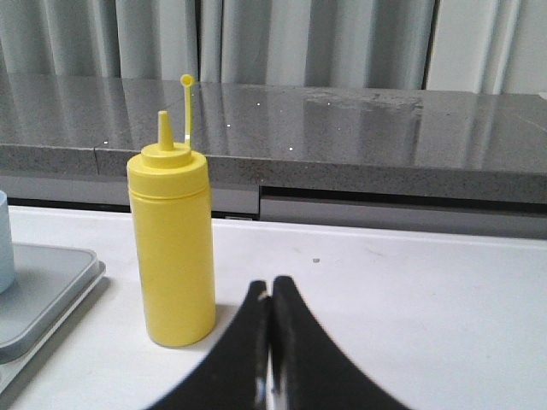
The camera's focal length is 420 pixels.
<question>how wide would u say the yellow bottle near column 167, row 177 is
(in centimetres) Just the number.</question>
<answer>5.7</answer>
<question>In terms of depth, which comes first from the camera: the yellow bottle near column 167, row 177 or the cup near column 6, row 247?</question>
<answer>yellow bottle</answer>
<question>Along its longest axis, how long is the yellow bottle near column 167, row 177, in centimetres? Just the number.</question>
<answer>19.5</answer>
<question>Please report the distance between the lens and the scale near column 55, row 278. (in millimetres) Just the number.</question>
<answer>388</answer>
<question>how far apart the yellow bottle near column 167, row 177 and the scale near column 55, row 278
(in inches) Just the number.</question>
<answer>7.1</answer>
